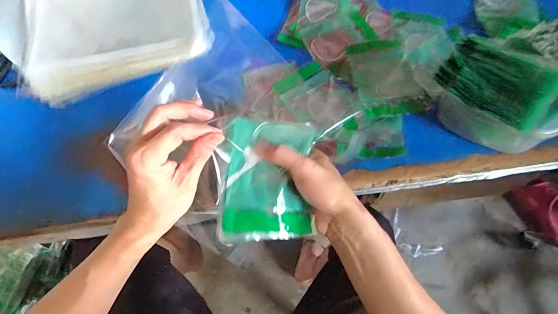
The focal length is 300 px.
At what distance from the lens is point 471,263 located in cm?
106.8

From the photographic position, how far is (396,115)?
0.510 m

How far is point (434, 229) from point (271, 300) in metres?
0.647

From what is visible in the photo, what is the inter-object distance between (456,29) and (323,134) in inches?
14.45

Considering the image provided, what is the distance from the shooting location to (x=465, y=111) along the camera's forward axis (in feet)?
1.621

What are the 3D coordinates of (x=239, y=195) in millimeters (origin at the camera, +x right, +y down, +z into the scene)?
(-43, 42, 329)

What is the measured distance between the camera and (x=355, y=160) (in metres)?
0.462

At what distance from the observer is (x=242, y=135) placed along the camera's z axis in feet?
1.175

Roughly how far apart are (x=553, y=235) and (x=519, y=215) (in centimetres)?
14.1

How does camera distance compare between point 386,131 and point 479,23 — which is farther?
point 479,23

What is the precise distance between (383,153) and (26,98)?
63.6 cm

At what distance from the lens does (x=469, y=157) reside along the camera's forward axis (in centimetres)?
48.0

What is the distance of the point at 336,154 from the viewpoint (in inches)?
18.25

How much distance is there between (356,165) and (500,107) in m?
0.202

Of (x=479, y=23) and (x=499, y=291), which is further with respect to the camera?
(x=499, y=291)

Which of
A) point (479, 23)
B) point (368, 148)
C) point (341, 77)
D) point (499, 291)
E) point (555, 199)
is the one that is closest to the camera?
point (368, 148)

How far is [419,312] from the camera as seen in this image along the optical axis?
294 millimetres

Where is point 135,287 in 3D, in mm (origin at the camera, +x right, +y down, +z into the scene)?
(-246, 224, 521)

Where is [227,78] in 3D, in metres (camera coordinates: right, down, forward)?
(-0.092, -0.141, 0.540)

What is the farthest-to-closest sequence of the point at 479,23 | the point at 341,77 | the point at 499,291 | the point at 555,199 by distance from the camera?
1. the point at 555,199
2. the point at 499,291
3. the point at 479,23
4. the point at 341,77

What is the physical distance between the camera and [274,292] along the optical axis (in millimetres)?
1049

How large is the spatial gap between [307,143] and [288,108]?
0.160 m

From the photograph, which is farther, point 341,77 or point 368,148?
point 341,77
